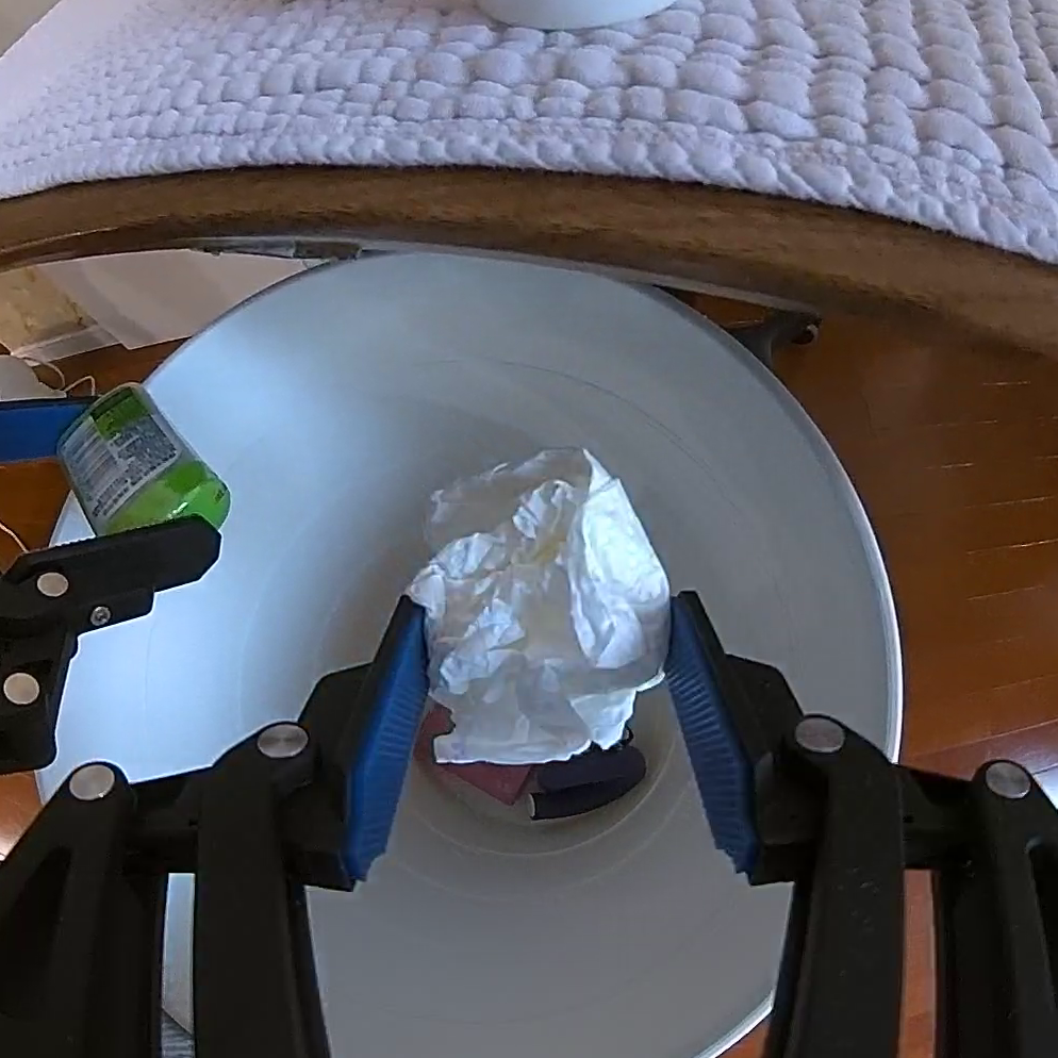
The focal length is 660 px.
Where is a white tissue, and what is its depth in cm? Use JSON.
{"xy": [544, 595], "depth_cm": 10.4}
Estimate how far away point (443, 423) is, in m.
0.27
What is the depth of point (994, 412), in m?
0.81
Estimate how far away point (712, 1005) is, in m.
0.12
